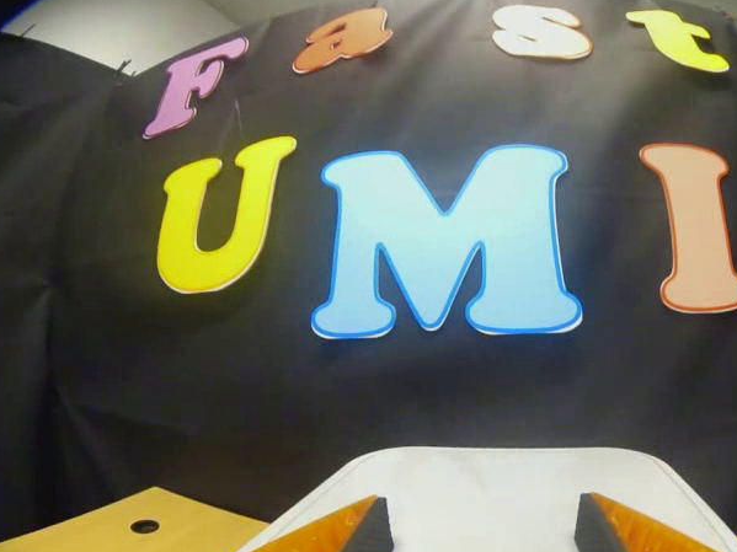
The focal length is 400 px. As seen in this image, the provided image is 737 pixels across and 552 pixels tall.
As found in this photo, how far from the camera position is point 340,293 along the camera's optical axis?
1.686 ft

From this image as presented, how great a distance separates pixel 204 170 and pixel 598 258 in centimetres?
68.3

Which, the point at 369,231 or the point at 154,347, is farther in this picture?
the point at 154,347

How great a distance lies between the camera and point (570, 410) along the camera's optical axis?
40.2 centimetres

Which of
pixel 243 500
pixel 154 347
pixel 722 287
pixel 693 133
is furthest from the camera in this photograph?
pixel 154 347

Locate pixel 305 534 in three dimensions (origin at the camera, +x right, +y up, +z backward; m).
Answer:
(-0.030, -0.097, -0.108)

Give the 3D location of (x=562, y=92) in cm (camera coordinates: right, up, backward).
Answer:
(26.3, 33.9, -49.3)

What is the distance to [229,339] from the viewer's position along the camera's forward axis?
57.8 centimetres

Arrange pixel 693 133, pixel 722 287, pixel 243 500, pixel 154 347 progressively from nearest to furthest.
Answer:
pixel 722 287 → pixel 693 133 → pixel 243 500 → pixel 154 347

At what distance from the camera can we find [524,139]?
491 millimetres

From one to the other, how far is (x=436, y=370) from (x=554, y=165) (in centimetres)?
34.4

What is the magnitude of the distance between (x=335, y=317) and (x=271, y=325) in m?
0.109

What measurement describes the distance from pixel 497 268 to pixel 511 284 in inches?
1.08

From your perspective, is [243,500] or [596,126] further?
[243,500]

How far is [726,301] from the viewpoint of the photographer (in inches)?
14.20

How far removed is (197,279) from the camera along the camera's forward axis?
2.032ft

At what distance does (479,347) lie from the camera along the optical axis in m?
0.449

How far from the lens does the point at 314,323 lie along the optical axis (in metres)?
0.521

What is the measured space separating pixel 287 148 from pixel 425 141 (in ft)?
0.765

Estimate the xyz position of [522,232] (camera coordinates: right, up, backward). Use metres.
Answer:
(0.183, 0.064, -0.453)

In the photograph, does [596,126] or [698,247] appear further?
[596,126]

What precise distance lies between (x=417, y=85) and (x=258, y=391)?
1.918ft

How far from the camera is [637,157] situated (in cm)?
43.7
